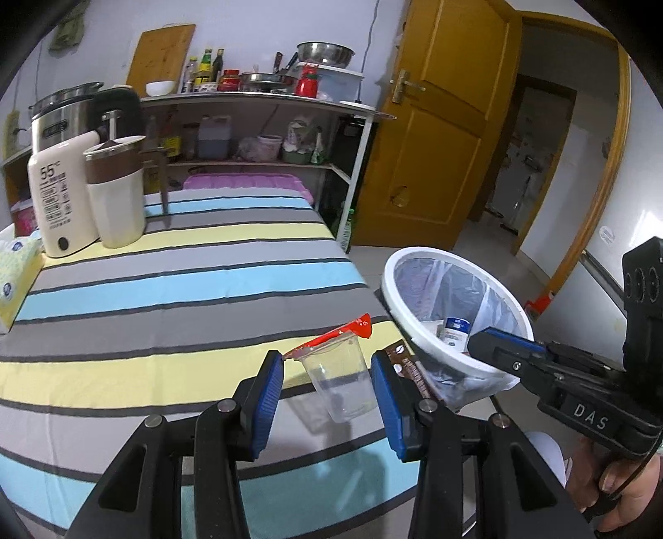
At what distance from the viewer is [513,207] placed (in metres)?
2.70

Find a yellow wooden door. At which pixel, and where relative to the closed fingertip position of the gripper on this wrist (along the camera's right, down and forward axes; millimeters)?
(431, 137), offset (528, -809, 918)

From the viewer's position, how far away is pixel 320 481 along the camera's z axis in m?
0.13

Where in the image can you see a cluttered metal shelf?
(265,103)

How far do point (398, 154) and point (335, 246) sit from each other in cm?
101.4

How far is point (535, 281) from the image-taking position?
5.775 ft

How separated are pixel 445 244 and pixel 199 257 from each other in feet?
5.41

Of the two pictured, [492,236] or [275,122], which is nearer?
[275,122]

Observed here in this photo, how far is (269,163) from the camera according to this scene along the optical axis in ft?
3.52

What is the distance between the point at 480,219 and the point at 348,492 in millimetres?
3211

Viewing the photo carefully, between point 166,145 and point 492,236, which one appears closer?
point 166,145

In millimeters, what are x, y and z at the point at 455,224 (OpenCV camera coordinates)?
(843, -429, 1497)

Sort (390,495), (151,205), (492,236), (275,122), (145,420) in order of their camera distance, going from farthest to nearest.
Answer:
(492,236)
(275,122)
(151,205)
(390,495)
(145,420)

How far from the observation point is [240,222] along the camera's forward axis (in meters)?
0.35

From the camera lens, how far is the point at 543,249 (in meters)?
1.74

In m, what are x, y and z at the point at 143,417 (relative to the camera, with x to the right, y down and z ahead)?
(-0.127, 0.088, 0.125)

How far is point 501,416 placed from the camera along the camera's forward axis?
0.06 meters

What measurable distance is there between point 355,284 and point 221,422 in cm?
23.6

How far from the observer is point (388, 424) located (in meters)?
0.08

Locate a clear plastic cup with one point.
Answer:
(342,381)
